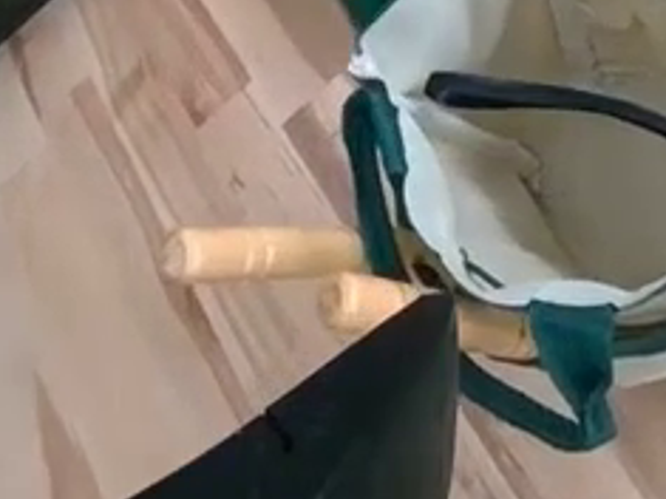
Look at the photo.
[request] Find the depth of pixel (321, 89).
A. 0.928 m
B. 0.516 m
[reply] B
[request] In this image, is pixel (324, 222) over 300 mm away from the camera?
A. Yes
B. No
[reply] A
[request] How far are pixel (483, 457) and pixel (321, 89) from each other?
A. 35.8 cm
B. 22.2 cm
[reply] B
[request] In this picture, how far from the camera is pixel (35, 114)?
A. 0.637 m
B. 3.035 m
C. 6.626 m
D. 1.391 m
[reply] A
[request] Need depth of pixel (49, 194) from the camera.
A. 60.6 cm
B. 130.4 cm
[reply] A
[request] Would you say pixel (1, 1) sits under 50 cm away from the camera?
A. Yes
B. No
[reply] B
